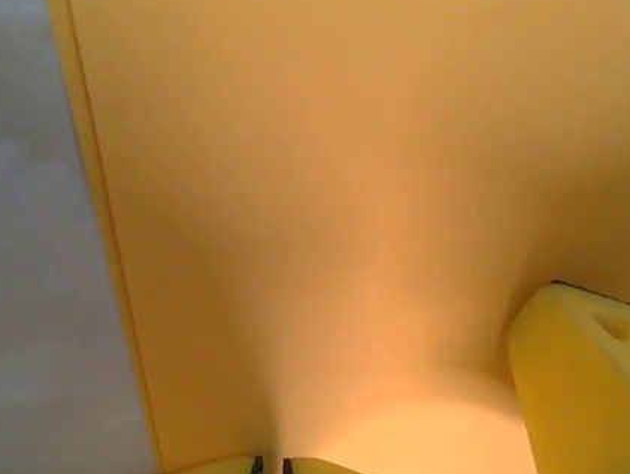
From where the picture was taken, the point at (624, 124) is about 9.7 centimeters away.
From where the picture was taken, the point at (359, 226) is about 8.5 centimeters away.
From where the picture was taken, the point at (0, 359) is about 6.1 centimeters away.
